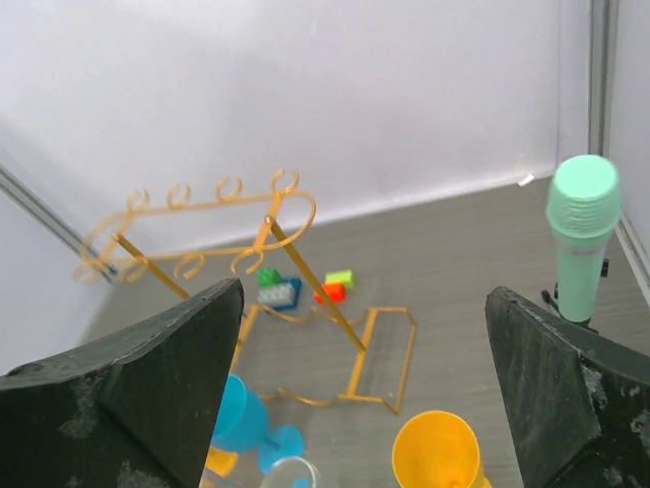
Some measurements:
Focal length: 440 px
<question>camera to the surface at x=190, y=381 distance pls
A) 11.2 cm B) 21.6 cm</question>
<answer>A)</answer>
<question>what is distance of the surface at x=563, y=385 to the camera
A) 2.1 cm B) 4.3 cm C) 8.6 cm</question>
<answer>C)</answer>
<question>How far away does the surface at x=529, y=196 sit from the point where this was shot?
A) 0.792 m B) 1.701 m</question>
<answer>A)</answer>
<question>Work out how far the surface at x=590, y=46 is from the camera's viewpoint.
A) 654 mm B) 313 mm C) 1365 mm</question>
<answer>A)</answer>
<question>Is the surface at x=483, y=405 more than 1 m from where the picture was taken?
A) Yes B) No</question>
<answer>B)</answer>
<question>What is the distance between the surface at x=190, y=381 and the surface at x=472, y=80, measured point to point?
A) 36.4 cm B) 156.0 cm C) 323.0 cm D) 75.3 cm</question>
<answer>D)</answer>
